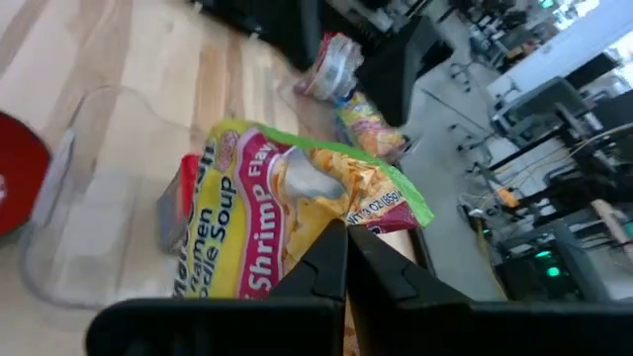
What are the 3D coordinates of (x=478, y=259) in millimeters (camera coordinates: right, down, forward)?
(1323, 654, 2614)

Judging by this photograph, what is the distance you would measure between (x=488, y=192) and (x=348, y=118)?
10.786ft

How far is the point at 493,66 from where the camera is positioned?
191.14 inches

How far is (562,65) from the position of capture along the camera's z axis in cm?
413.6

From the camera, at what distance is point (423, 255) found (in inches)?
22.23

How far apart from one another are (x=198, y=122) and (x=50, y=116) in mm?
155

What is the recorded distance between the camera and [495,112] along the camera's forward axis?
3421 millimetres

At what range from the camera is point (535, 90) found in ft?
10.298

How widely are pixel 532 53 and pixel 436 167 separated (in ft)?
9.054

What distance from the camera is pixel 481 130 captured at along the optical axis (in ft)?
14.650

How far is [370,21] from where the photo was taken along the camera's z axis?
8.09 inches

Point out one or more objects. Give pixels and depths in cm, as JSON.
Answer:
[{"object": "ramen pack", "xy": [283, 212], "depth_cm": 11.6}]

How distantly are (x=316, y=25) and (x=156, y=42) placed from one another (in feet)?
1.344

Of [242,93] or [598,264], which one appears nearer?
[242,93]

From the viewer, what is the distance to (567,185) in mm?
2844

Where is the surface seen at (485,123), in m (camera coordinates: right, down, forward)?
(2.527, -0.846, 4.790)

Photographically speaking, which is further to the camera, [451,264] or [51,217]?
[451,264]

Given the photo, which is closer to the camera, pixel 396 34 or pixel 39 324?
pixel 396 34
